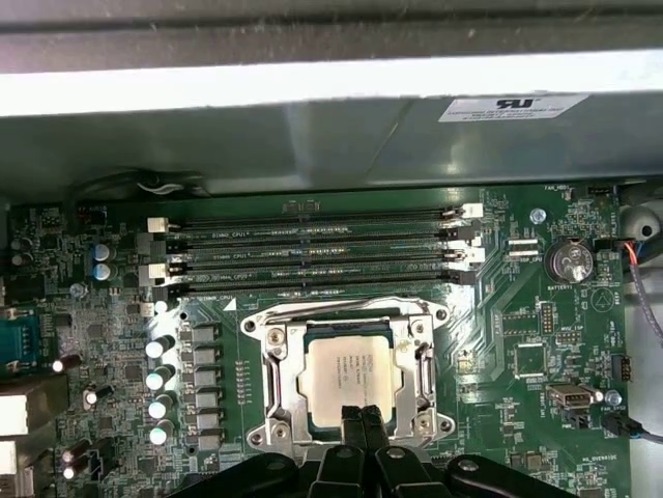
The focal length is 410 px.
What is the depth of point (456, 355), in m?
0.205
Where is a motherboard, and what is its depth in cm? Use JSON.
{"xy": [210, 329], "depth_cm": 19.3}
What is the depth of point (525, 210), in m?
0.206
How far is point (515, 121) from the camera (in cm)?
10.6
